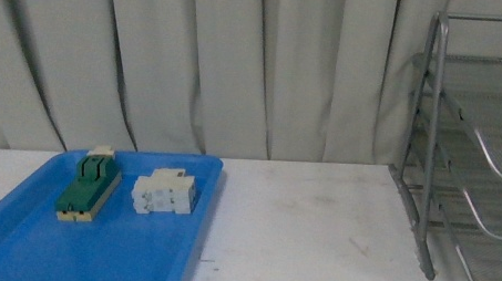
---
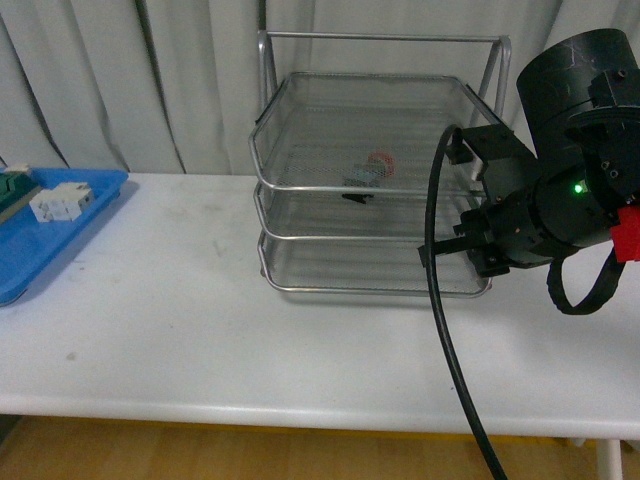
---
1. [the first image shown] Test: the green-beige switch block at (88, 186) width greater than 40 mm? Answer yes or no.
yes
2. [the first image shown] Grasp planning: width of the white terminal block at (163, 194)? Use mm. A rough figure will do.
83
